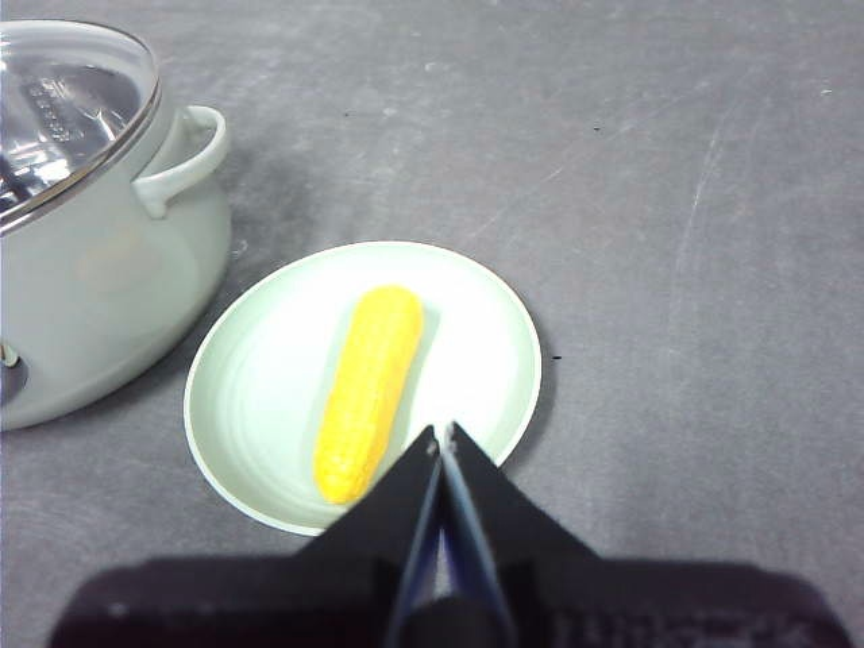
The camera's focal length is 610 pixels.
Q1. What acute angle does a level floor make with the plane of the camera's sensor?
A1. ~40 degrees

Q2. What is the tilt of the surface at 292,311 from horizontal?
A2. ~24 degrees

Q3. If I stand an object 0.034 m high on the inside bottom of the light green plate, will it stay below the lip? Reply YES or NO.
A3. NO

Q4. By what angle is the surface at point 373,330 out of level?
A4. ~3 degrees

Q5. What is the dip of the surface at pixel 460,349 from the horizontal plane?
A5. ~3 degrees

